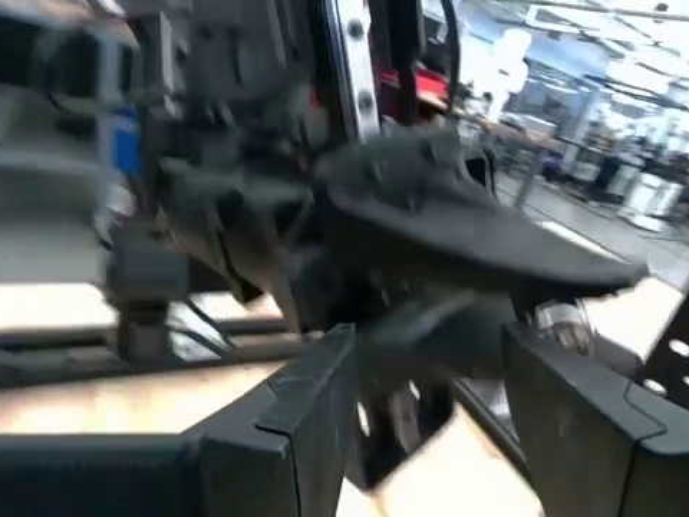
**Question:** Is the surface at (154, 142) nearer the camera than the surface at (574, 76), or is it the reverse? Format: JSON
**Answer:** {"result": "surface at (154, 142)"}

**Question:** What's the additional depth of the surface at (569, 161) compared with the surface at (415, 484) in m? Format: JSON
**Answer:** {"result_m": 4.61}

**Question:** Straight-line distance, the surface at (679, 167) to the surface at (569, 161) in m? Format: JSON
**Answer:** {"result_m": 1.11}

